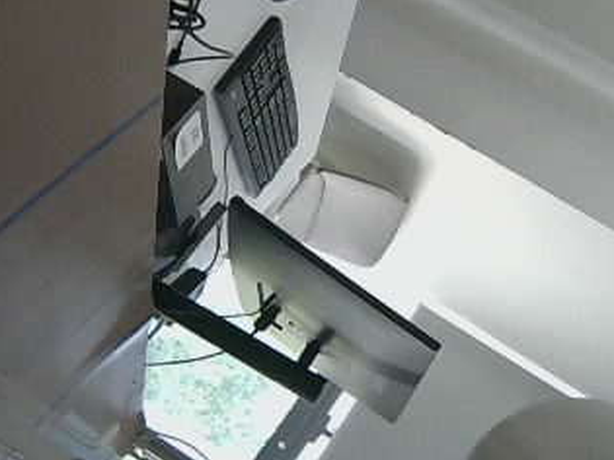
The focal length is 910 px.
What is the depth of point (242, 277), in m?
1.304
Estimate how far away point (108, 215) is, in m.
0.898
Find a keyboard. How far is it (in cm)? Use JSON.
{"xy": [256, 88], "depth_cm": 133.0}
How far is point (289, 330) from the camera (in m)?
1.366
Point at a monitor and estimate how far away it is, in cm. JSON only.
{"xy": [334, 328], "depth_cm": 121.3}
